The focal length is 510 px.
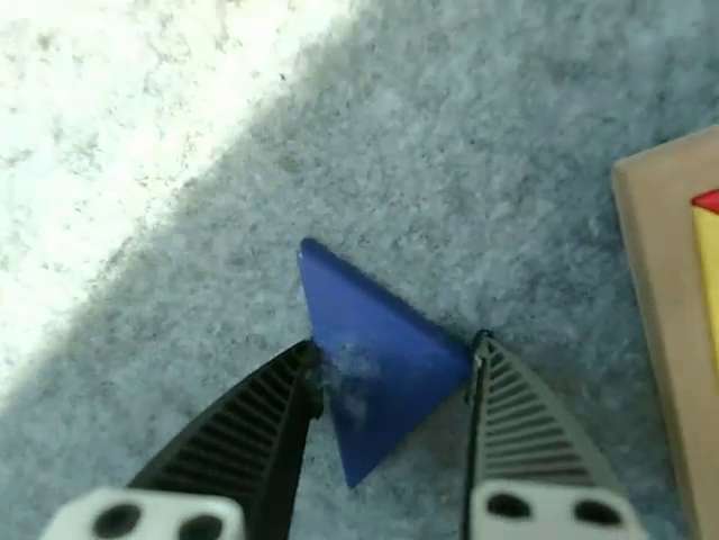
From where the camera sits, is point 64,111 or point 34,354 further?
point 34,354

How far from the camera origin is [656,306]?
0.106 m

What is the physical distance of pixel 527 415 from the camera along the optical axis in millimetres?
94

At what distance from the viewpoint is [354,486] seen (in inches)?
5.37

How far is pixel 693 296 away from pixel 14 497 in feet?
0.589

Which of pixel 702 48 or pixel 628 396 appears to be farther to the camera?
pixel 628 396

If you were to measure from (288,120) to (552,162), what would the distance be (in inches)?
2.10

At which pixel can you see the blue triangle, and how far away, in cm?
[376,366], 11.6 cm

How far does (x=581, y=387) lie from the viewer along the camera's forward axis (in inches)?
4.94

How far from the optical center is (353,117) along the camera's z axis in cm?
9.9

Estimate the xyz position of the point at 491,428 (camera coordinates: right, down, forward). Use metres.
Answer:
(0.023, 0.027, 0.091)

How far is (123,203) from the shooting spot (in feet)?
0.346

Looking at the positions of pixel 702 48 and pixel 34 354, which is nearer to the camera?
pixel 702 48

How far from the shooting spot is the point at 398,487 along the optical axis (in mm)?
140

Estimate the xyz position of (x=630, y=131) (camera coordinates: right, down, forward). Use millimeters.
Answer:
(53, -28, 100)

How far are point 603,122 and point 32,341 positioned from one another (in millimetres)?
134

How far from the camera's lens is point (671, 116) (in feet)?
0.324

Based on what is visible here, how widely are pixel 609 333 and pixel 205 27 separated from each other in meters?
0.108

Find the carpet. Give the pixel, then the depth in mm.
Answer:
[507, 135], 100 mm
